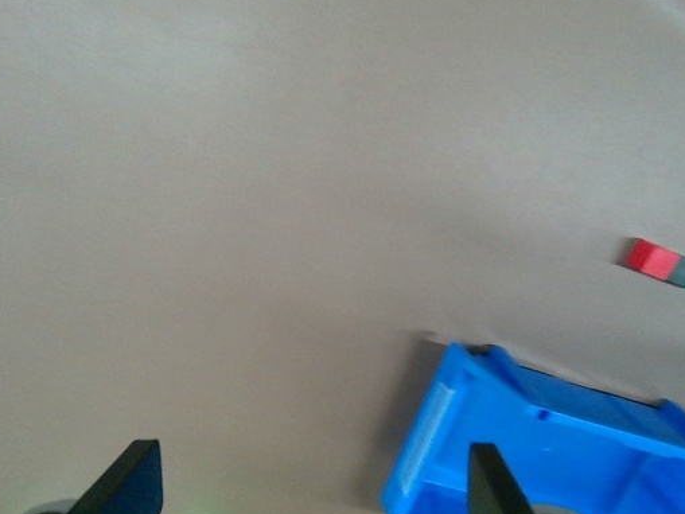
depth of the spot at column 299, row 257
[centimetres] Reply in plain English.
Maybe 61.0 centimeters.
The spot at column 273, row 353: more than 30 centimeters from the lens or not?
yes
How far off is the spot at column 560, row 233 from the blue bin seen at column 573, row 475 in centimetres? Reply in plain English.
It's about 34.8 centimeters.
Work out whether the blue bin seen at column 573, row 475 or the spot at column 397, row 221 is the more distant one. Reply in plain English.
Probably the blue bin seen at column 573, row 475.
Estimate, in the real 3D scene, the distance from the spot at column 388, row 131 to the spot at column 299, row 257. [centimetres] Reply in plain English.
roughly 17.4 centimeters
